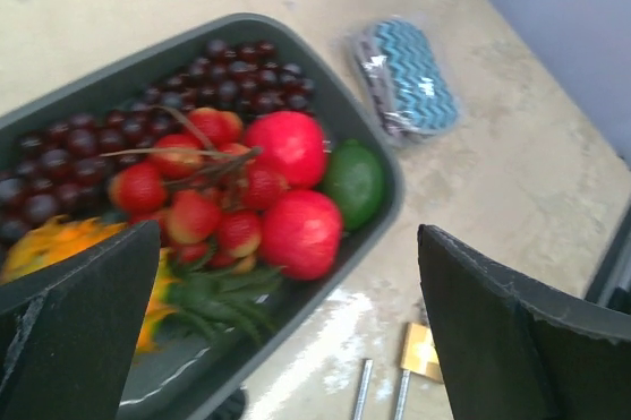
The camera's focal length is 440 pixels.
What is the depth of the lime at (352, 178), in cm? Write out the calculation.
True size ~ 7.1 cm
Edge pixels: (335, 149), (373, 214)
Size in pixels = sqrt((373 - 335)**2 + (214 - 149)**2) = 75 px
Depth = focal length * true size / size in pixels = 440 * 7.1 / 75 = 41.7 cm
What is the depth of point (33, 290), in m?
0.09
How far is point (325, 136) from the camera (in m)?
0.48
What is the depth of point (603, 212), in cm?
64.1
